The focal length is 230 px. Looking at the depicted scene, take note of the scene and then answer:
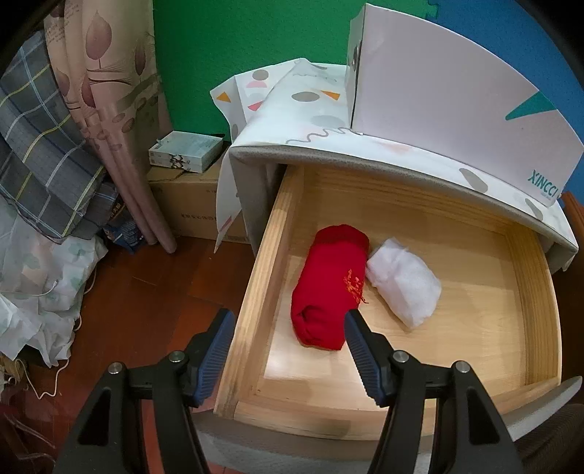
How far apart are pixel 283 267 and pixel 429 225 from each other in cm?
22.7

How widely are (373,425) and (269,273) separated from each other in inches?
5.33

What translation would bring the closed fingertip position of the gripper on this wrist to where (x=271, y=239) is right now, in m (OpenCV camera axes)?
(-0.014, -0.044, 0.055)

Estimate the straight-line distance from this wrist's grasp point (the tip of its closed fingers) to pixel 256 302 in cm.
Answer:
3.5

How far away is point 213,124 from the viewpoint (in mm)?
527

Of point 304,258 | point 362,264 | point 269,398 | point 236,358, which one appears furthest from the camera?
point 304,258

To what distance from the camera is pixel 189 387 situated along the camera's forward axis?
0.202ft

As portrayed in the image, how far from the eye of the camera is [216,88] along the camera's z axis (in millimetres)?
361

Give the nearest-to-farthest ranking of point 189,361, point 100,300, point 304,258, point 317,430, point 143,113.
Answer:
point 189,361 < point 317,430 < point 304,258 < point 143,113 < point 100,300

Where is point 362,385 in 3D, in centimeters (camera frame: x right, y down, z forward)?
(7.1, 13.1, 18.1)

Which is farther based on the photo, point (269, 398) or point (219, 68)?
point (219, 68)

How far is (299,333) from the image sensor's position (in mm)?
185

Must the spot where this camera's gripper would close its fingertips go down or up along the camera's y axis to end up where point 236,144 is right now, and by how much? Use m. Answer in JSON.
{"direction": "up", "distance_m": 0.117}

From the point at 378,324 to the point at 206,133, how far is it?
0.63m

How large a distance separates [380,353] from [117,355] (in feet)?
2.32

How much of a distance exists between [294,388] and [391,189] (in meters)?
0.28

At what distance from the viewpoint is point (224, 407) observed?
4.47 inches

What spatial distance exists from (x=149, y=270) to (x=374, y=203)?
647 mm

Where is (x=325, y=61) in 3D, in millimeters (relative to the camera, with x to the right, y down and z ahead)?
(82, -420, 358)

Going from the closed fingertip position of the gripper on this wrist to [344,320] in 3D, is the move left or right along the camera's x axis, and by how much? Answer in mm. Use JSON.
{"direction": "right", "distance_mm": 30}

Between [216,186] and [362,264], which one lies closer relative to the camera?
[362,264]

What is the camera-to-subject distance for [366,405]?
0.17 metres

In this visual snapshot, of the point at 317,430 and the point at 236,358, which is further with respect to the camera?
the point at 236,358

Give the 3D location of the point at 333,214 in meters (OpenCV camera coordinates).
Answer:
(0.060, -0.049, 0.293)

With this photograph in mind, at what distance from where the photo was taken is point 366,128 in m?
0.16

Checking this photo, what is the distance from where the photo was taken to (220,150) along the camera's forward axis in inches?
21.65

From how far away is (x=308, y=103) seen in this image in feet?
0.64
